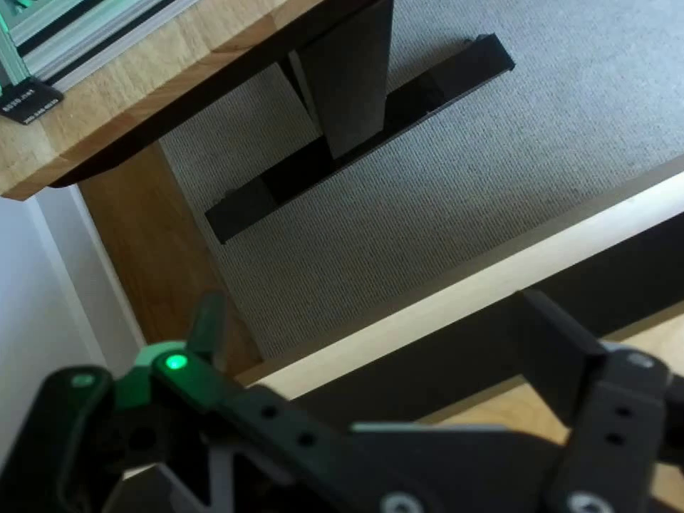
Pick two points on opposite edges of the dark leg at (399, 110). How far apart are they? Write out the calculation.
True span ≈ 61.3 cm
Edges: (210, 225), (504, 48)
Span in the image = √((504 - 210)² + (225 - 48)²) = 343 px
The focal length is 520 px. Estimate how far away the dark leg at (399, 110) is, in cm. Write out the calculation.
Depth = focal length × true span / span in the image = 520 × 61.3 / 343 = 92.9 cm
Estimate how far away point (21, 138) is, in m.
0.387
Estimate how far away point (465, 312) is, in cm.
34.3
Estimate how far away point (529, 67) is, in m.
1.015
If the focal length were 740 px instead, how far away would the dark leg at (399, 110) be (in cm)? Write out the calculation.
Depth = focal length × true span / span in the image = 740 × 61.3 / 343 = 132.3 cm
